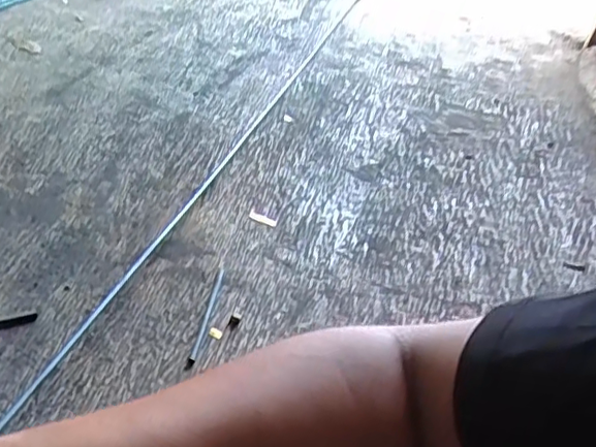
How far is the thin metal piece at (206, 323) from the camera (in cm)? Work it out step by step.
Opposite edges: (223, 268), (189, 368)
Real size ~ 18.3 cm
Size in the image = sqrt((223 - 189)**2 + (368 - 268)**2) = 106 px
Focal length ~ 630 px
Distance = focal length * real size / size in the image = 630 * 18.3 / 106 = 108.8 cm
